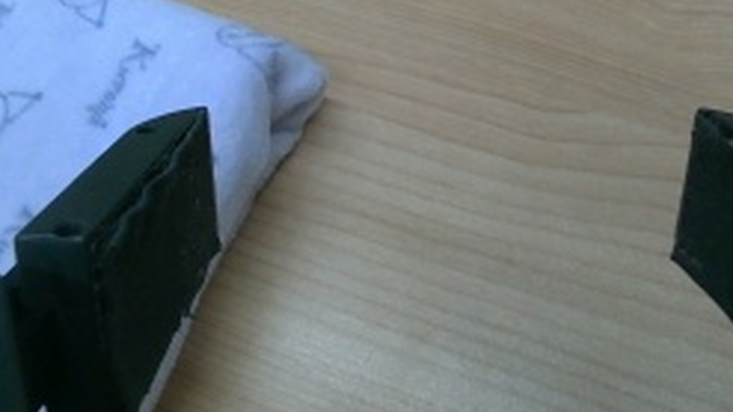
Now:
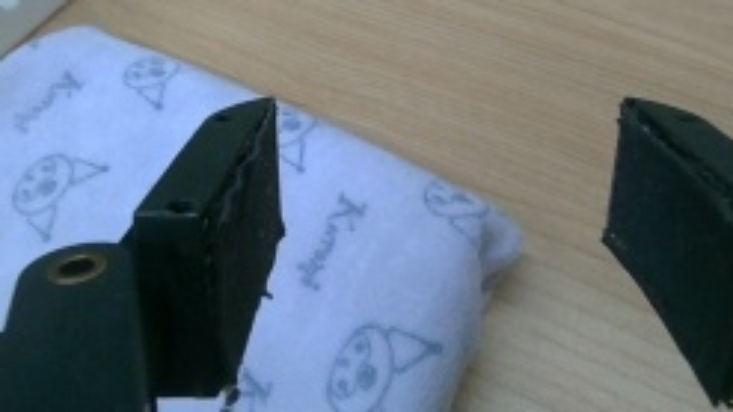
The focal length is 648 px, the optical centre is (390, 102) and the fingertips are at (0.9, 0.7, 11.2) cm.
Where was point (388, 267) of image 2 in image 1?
[172, 93]
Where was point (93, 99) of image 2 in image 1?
out of view
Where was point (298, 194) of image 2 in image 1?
[95, 47]
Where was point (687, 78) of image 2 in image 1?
out of view
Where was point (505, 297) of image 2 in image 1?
[313, 140]
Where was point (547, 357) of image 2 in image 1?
[353, 189]
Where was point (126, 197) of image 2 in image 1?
out of view
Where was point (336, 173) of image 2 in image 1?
[134, 23]
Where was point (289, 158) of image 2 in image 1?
[89, 16]
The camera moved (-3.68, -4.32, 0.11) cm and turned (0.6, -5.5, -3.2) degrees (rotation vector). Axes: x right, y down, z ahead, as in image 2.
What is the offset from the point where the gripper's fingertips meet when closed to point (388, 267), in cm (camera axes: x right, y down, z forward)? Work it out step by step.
Same point in image 1: (172, 93)
Lens distortion: small
Without the rotation = (172, 93) rotated by (-0.6, 5.5, 3.2) degrees = (240, 90)
Disparity in y = 90 - 267 = -177 px
Pixels from centre = 90 - 102 = -12 px
Depth = (focal length * move down - pixels from centre * move ahead) / disparity = (648 * (-4.32) - (-12) * 0.11) / (-177) = (-2799.36 - (-1.32)) / (-177) = -2798.04 / (-177) = 15.8 cm
Right of the camera = (x - centre x) * depth / focal length = (388 - 390) * 15.8 / 648 = 0.0 cm
Down from the camera = (y - centre y) * depth / focal length = (267 - 102) * 15.8 / 648 = 4.0 cm
From the fingertips = (right, down, depth) - fingertips = (0.0, 4.0, 15.8) - (0.9, 0.7, 11.2) = (-0.9, 3.3, 4.6) cm
Would the fingertips close on that exact spot? no
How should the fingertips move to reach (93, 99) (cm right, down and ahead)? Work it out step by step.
Same point in image 1: out of view, so can't triangulate
Depth by eye ~ 21.7 cm
Right of the camera = (x - centre x) * depth / focal length = (93 - 390) * 21.7 / 648 = -9.9 cm
Down from the camera = (y - centre y) * depth / focal length = (99 - 102) * 21.7 / 648 = -0.1 cm
From the fingertips = (right, down, depth) - fingertips = (-9.9, -0.1, 21.7) - (0.9, 0.7, 11.2) = (-10.8, -0.8, 10.5) cm
Would the fingertips close on that exact spot? no
